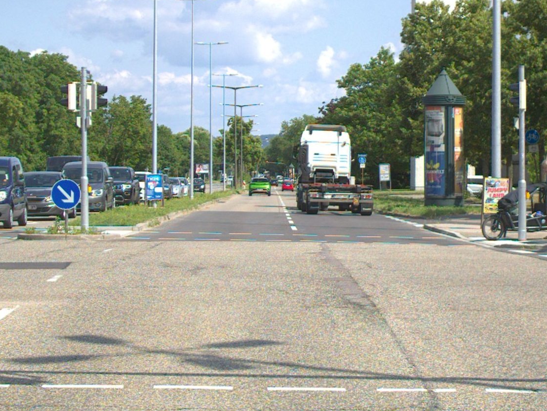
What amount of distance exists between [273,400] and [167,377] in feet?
3.98

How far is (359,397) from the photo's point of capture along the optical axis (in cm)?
1044

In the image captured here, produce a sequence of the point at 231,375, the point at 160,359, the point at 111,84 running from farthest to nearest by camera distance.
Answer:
the point at 111,84
the point at 160,359
the point at 231,375

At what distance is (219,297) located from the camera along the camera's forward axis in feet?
56.4

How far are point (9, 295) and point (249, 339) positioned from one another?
430 cm

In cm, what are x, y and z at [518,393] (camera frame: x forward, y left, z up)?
(1067, -155, -118)

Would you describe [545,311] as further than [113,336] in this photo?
Yes

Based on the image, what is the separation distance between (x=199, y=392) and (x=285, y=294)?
6980 mm

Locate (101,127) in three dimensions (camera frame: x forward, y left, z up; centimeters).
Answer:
(3561, 365, 164)

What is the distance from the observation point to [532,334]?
13947 millimetres

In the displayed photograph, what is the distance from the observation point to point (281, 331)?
46.0 ft

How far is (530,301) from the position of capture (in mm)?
16687

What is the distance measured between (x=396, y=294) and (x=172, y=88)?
40719mm

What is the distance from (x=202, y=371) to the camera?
11462 millimetres

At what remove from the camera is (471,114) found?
64330 millimetres

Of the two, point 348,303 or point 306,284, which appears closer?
point 348,303

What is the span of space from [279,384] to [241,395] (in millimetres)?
493

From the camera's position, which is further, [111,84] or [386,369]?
[111,84]

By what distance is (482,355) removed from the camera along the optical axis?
41.6 feet

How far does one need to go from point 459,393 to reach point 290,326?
13.2 feet

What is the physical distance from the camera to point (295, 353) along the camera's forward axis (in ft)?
41.4

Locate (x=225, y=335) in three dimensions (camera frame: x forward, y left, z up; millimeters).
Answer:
(13556, 387, -1041)

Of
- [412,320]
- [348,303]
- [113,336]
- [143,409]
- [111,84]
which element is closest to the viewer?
[143,409]
